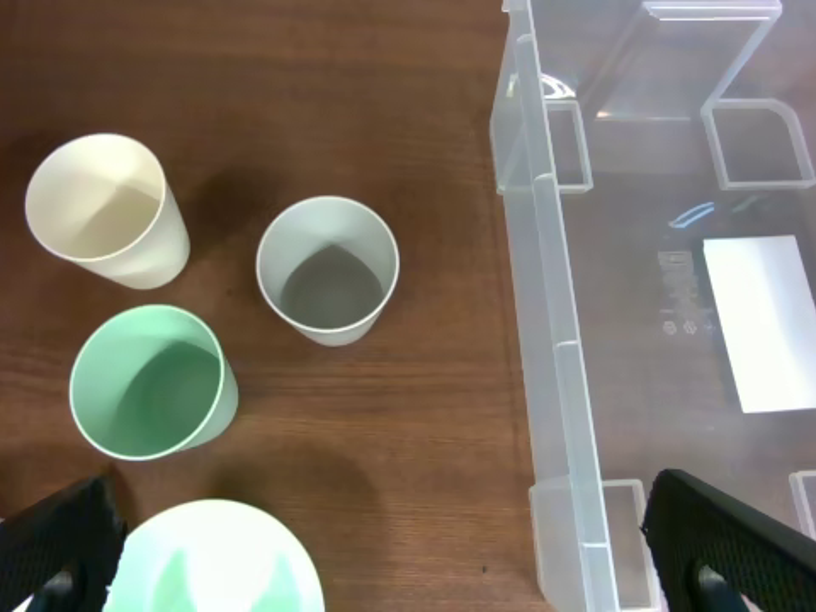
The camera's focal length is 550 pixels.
which way should the mint green plastic cup near (152, 374) move sideways to be horizontally centered in the image? one word please.
right
are my fingertips right of the white cup near (102, 213)?
yep
Does moving the gripper forward 70 centimeters result in the fingertips stopping short of the white cup near (102, 213)?
nope
